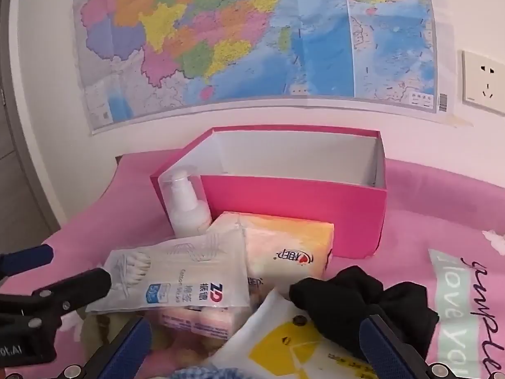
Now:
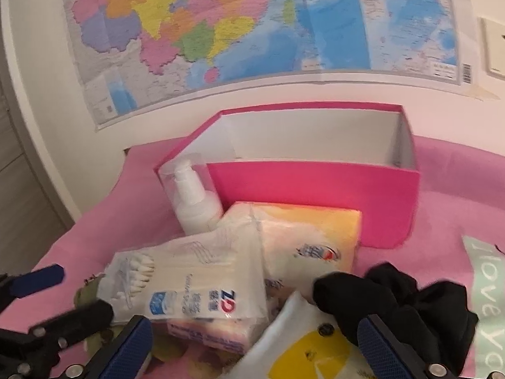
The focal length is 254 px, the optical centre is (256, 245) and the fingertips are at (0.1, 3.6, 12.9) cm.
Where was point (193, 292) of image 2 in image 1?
[185, 284]
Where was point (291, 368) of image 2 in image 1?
[269, 351]
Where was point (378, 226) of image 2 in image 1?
[349, 238]
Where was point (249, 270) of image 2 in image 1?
[235, 268]
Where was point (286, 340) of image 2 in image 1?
[265, 328]
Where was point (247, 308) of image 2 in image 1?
[233, 298]
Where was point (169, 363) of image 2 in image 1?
[159, 351]
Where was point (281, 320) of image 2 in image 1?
[261, 312]
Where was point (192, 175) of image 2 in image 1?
[187, 184]
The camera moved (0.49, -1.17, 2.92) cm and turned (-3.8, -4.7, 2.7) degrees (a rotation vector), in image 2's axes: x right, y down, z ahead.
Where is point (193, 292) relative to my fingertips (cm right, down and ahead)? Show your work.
Same point in image 1: (185, 284)
Lens distortion: small
Corrected for the turn = (185, 284) rotated by (3.8, 4.7, -2.7) degrees = (209, 269)
Disparity in y = 269 − 292 = -23 px
Pixels from centre = 269 − 245 = 24 px
Depth = (focal length × move down − pixels from centre × move ahead) / disparity = (254 × (-1.17) − 24 × 2.92) / (-23) = (-297.18 − 70.08) / (-23) = -367.26 / (-23) = 16.0 cm
Right of the camera = (x − centre x) × depth / focal length = (193 − 256) × 16.0 / 254 = -4.0 cm
Down from the camera = (y − centre y) × depth / focal length = (292 − 245) × 16.0 / 254 = 3.0 cm
Offset = (right, down, depth) − fingertips = (-4.0, 3.0, 16.0) − (0.1, 3.6, 12.9) = (-4.1, -0.6, 3.1) cm
Between the fingers? no
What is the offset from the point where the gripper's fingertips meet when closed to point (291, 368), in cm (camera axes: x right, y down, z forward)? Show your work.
Same point in image 1: (269, 351)
Lens distortion: too large to triangulate
Depth by eye ≈ 13.1 cm
Right of the camera ≈ 2.0 cm
Down from the camera ≈ 7.0 cm
Offset = (right, down, depth) − fingertips = (2.0, 7.0, 13.1) − (0.1, 3.6, 12.9) = (1.9, 3.4, 0.2) cm
Between the fingers? no
